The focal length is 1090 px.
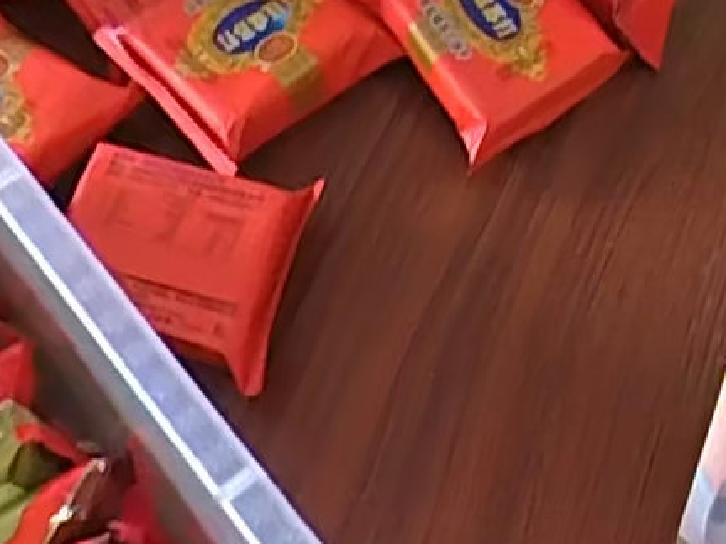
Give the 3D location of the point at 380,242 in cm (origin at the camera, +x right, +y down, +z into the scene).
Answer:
(0.6, -1.0, 35.4)

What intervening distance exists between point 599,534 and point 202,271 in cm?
14.1

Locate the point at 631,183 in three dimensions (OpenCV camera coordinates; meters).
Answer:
(0.089, -0.029, 0.353)

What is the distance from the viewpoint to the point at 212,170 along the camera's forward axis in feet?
1.167

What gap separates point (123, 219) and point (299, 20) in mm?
90

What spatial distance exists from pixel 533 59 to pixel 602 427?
12.1 cm

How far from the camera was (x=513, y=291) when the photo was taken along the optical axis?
1.127ft

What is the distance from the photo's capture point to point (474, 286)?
13.60 inches

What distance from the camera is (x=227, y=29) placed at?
0.368 metres

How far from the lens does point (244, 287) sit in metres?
0.331

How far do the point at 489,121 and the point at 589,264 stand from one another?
0.057 metres

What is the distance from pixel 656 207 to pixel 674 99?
0.137 feet

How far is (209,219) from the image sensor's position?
1.123 ft

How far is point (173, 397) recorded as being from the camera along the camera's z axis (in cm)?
19.2

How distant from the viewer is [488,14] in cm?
35.9

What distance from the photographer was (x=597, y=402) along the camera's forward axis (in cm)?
33.0

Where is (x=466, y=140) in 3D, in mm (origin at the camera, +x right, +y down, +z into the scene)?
(34, -44, 358)

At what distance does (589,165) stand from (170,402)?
0.204 metres
